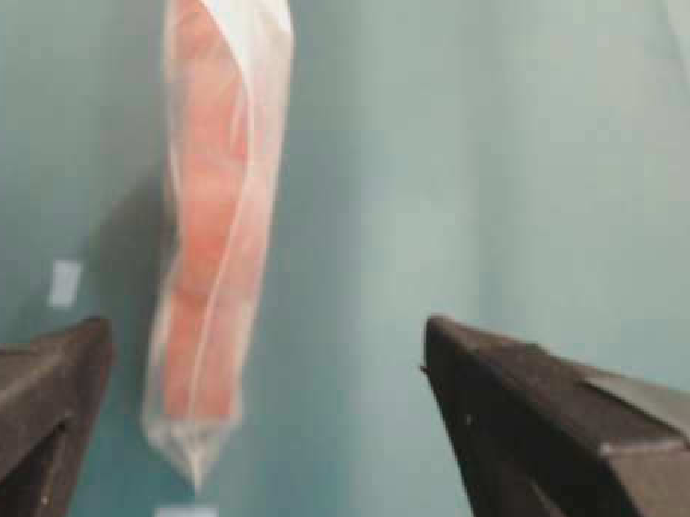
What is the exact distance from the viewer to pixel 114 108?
1.130 feet

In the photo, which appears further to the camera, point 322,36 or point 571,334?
point 322,36

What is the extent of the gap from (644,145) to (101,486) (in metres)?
0.243

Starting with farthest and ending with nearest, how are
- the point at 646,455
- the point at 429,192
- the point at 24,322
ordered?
the point at 429,192, the point at 24,322, the point at 646,455

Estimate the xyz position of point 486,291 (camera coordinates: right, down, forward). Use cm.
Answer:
(4.7, 1.1, 31.5)

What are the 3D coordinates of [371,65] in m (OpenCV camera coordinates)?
(0.011, -0.077, 0.380)

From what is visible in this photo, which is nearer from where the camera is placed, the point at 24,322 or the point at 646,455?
the point at 646,455

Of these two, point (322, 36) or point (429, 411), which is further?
point (322, 36)

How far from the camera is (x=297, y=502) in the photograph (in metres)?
0.259

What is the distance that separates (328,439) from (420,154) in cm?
12.6

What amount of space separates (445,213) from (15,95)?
16.2cm

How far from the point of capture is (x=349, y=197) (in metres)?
0.333

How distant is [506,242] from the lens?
0.330m

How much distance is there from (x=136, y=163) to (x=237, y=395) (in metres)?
0.100

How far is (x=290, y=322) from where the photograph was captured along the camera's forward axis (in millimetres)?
295

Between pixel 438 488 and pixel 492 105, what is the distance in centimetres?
16.9

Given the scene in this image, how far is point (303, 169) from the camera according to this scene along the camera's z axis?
1.112ft

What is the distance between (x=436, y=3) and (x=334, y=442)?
0.724 ft

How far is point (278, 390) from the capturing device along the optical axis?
0.917ft

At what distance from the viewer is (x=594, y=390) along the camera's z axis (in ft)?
0.356

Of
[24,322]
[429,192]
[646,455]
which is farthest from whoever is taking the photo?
[429,192]

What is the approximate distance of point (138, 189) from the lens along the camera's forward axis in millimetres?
321

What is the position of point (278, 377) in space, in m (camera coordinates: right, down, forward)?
(-0.020, 0.036, 0.282)
